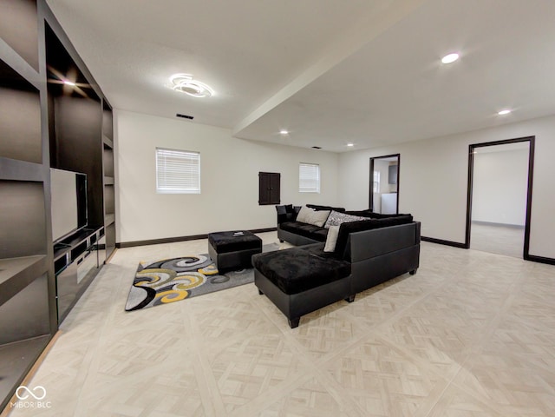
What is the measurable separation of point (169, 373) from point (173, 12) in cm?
287

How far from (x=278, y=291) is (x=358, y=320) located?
0.82m

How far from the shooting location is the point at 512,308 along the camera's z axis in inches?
87.7

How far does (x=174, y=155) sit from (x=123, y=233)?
77.8 inches

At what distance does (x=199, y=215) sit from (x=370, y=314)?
423cm

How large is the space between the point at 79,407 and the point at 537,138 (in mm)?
6693

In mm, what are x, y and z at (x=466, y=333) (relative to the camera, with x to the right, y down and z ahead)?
(1666, 1094, 1846)

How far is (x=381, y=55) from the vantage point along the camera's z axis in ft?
6.66

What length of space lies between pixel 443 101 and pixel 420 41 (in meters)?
1.75

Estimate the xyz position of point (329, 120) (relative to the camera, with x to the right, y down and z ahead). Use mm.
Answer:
(986, -1682, 4012)

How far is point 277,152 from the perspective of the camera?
6.27 metres

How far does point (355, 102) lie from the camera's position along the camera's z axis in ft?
10.4

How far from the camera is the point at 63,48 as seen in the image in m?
2.15

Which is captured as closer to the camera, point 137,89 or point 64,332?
point 64,332

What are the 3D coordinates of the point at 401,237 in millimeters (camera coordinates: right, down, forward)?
(1633, 384, 2775)

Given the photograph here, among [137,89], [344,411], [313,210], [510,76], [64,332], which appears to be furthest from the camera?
[313,210]

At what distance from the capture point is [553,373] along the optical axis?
1.44 meters

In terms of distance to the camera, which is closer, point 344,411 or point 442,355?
point 344,411

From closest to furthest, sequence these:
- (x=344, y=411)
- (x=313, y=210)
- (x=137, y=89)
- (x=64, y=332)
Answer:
(x=344, y=411), (x=64, y=332), (x=137, y=89), (x=313, y=210)

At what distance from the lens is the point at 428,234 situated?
5.21 m

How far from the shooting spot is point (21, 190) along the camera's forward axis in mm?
1605

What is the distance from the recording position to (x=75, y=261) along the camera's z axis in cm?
224

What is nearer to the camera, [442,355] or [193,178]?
[442,355]
